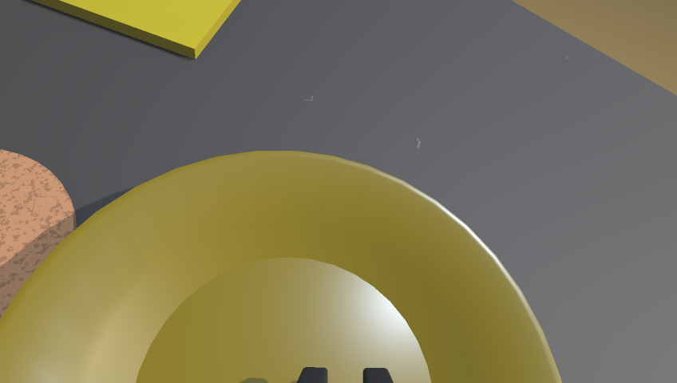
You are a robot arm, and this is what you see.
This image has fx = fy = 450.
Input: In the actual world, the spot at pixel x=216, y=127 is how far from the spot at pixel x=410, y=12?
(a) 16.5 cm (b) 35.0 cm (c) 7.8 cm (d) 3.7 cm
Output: (a) 16.5 cm
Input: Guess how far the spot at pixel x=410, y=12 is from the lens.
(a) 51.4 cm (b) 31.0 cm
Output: (b) 31.0 cm
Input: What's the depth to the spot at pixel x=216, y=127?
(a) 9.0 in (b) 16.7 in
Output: (a) 9.0 in
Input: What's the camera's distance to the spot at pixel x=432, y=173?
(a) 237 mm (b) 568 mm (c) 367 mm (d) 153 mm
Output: (a) 237 mm
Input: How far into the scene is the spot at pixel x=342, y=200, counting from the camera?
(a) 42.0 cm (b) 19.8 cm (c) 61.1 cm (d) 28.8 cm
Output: (b) 19.8 cm
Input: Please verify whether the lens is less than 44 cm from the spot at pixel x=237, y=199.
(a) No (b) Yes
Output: (b) Yes
